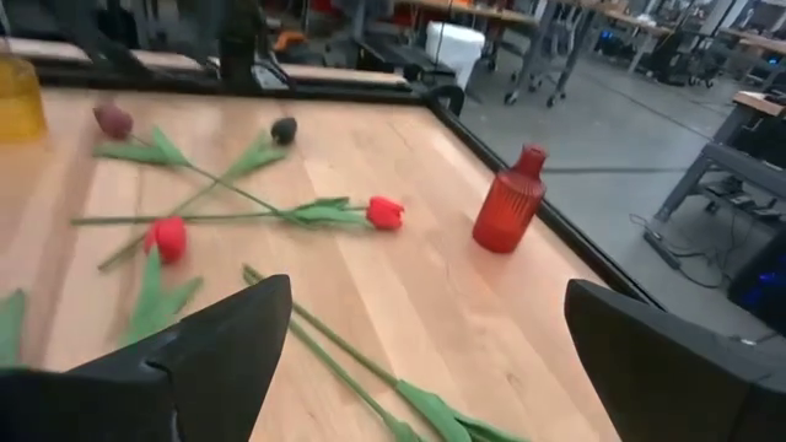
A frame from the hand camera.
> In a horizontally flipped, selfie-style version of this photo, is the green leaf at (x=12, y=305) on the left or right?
Right
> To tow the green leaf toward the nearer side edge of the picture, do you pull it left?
Yes
